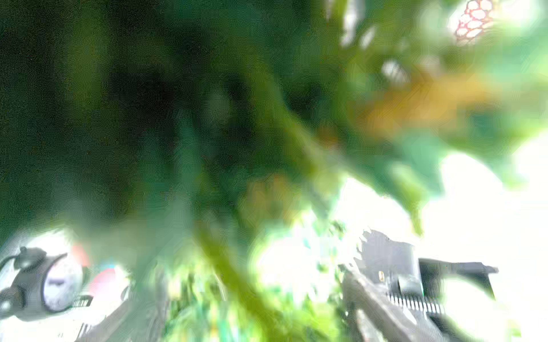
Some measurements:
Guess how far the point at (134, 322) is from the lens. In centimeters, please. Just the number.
6.4
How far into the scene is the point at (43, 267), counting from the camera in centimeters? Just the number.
28.6
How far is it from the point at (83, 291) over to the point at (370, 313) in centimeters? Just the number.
42.5
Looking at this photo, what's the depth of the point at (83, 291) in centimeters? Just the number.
30.7
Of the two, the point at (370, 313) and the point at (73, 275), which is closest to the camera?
point at (370, 313)
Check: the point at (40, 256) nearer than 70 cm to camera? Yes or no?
yes
